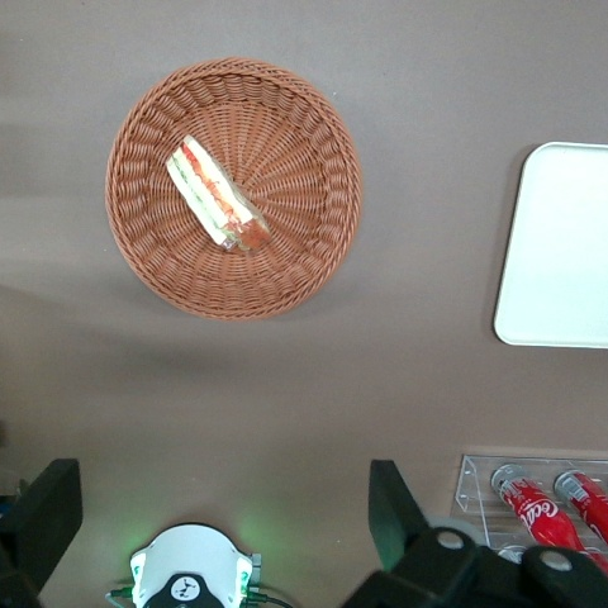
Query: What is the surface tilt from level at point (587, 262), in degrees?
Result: 0
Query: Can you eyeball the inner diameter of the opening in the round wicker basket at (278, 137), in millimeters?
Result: 276
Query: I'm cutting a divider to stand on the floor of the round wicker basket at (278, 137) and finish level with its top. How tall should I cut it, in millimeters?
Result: 47
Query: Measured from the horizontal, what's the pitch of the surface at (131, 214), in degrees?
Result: 57
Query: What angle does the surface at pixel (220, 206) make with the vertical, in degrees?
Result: 48
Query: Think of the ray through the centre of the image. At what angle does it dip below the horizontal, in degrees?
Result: 74
